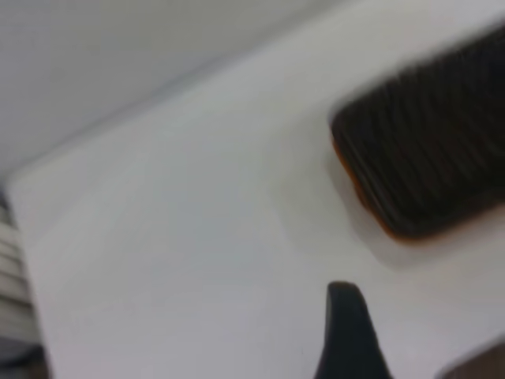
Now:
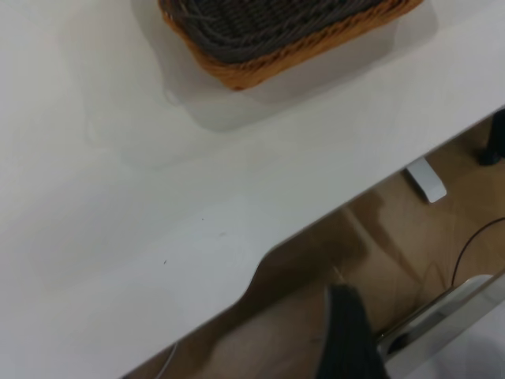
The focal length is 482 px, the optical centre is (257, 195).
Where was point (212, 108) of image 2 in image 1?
[388, 245]
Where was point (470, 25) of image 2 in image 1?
out of view
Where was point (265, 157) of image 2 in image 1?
[435, 288]
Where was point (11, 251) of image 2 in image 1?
[245, 358]
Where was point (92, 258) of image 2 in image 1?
[302, 367]
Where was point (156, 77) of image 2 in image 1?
[342, 220]
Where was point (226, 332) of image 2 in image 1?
out of view
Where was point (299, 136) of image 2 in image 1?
[465, 271]
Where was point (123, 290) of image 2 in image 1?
out of view
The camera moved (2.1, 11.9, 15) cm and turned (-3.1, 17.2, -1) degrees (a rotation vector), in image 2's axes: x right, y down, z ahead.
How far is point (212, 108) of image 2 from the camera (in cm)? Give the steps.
In image 1: (388, 245)
Lens distortion: small
With the camera's turn undone = (388, 245) rotated by (3.1, -17.2, 1) degrees = (239, 218)
Parallax in y = 218 - 108 = 110 px
Pixels from centre = 218 - 195 = 23 px
Depth = (focal length * move down - pixels from centre * move ahead) / parallax = (482 * 11.9 - 23 * 15) / 110 = (5735.8 - 345) / 110 = 5390.8 / 110 = 49.0 cm
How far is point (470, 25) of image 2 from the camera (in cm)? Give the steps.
In image 1: out of view, so can't triangulate
Depth ~ 53.4 cm
